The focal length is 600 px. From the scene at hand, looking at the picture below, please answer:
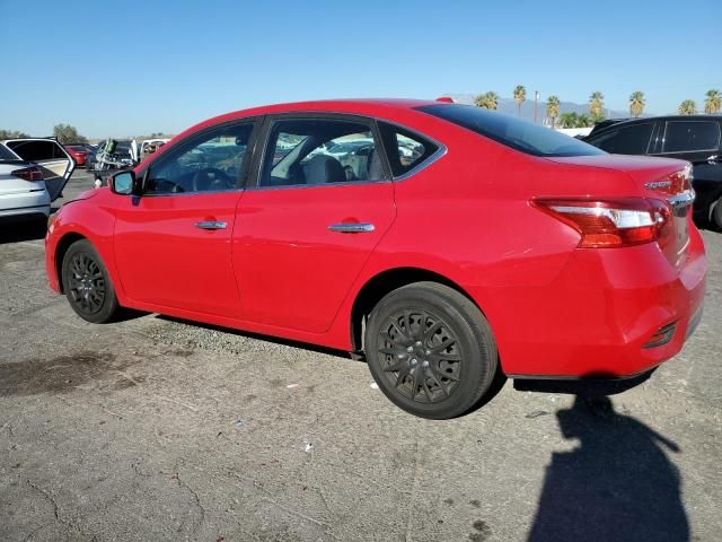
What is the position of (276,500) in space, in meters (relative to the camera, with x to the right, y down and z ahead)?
(-0.35, 0.96, 2.52)

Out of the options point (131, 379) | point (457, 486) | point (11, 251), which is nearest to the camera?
point (457, 486)

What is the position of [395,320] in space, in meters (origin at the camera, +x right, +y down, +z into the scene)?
(0.18, 0.26, 3.16)

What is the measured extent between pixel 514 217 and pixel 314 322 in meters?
1.33

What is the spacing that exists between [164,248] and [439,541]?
105 inches

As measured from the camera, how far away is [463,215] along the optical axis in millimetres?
2854

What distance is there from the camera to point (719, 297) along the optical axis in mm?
5148

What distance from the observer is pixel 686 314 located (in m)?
2.83

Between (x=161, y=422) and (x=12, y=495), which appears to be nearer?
(x=12, y=495)

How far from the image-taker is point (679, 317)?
2777 millimetres

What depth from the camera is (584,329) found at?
265 cm

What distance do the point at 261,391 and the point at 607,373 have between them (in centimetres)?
193

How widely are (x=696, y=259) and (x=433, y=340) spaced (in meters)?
1.44

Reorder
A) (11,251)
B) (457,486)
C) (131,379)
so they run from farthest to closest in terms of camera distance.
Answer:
(11,251)
(131,379)
(457,486)

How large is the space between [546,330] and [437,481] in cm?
83

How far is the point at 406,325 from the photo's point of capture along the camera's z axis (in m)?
3.12

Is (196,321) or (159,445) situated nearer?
(159,445)

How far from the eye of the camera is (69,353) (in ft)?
14.1

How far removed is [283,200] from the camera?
137 inches

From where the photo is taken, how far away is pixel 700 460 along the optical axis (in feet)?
8.85

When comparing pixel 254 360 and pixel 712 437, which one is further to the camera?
pixel 254 360

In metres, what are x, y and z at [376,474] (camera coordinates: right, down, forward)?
(0.07, 0.91, 2.69)

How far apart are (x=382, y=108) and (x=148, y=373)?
224cm
